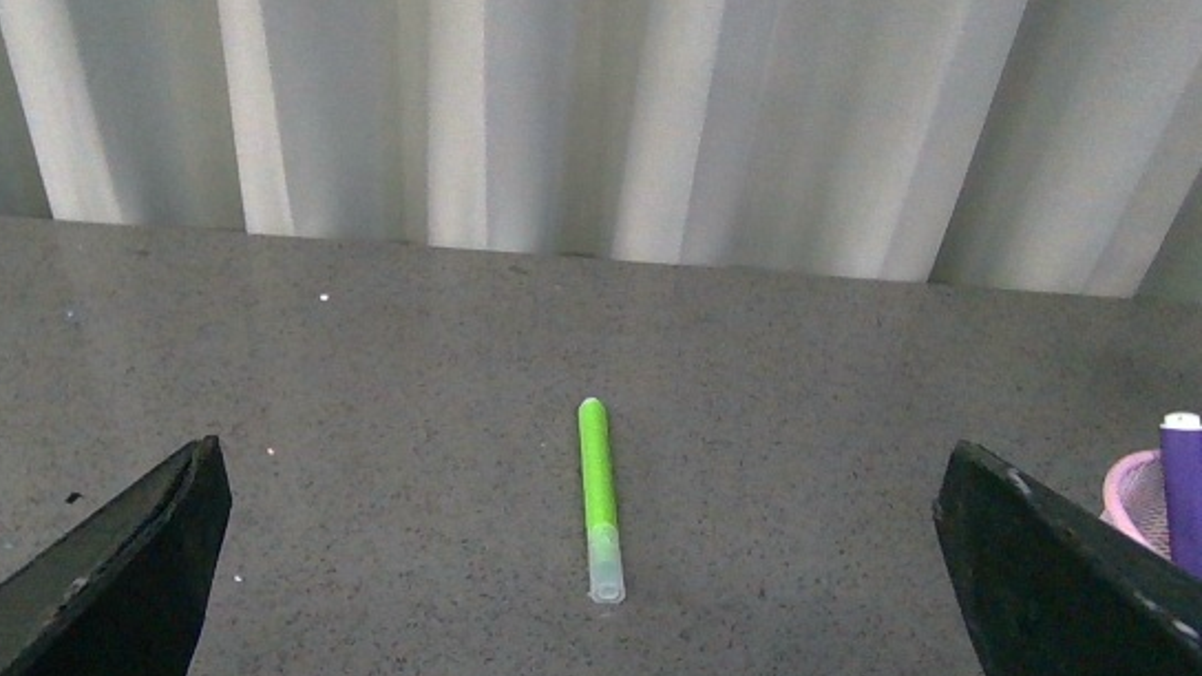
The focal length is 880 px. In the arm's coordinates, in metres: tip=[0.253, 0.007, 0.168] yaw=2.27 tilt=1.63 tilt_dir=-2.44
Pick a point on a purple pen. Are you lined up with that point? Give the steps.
Purple pen: at (1181, 431)
Where the gripper would land if lowered vertically: below the picture
Error right in the picture ≈ 0.272 m
Error up in the picture ≈ 0.207 m
Picture right, in the arm's axes = (cos(yaw), sin(yaw)) = (cos(2.27), sin(2.27)) = (-0.644, 0.765)
Picture up, in the arm's axes = (-sin(yaw), cos(yaw)) = (-0.765, -0.644)
Move = error right × picture right + error up × picture up = 0.272 × (-0.644, 0.765) + 0.207 × (-0.765, -0.644) = (-0.334, 0.075) m
Goal = tip + move = (0.253, 0.007) + (-0.334, 0.075) = (-0.081, 0.082) m
Distance to move = √((-0.334)² + 0.075²) = 0.342 m
Lined up (within 0.02 m)? 0.342 ≥ 0.02, so no
